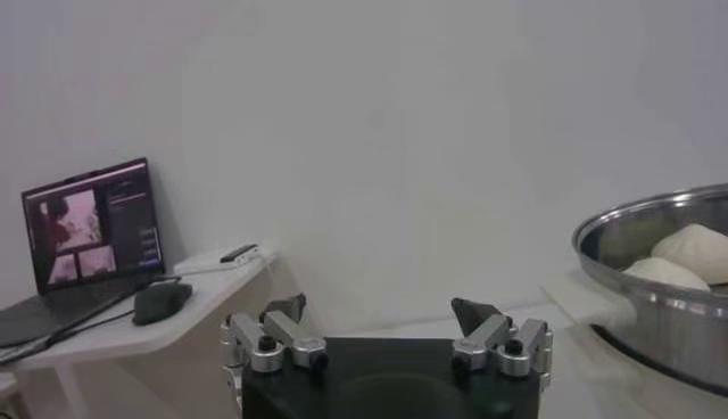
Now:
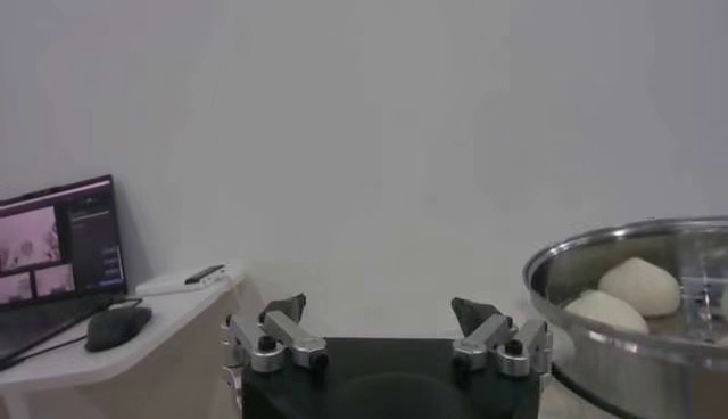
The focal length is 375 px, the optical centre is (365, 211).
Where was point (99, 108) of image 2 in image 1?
[132, 92]
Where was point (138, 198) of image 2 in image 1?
[172, 180]
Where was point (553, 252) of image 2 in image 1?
[604, 219]
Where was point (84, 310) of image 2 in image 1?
[126, 289]
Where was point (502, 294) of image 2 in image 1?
[540, 269]
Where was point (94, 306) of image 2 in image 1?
[135, 286]
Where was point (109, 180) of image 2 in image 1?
[144, 163]
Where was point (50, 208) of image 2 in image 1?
[90, 192]
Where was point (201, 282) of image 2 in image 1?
[236, 261]
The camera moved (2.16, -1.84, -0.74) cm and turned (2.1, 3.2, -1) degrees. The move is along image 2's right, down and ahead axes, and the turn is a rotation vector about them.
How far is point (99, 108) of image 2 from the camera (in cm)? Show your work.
Same point in image 1: (132, 92)
Lens distortion: small
Corrected for the turn = (132, 92) rotated by (-2.1, -3.2, 1) degrees = (107, 99)
Disparity in y = 99 - 108 = -9 px, too small to triangulate
Depth: about 78.4 cm
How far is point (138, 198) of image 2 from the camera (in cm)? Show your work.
Same point in image 1: (172, 180)
Lens distortion: small
Corrected for the turn = (172, 180) rotated by (-2.1, -3.2, 1) degrees = (146, 189)
Disparity in y = 189 - 198 = -9 px, too small to triangulate
Depth: about 79.4 cm
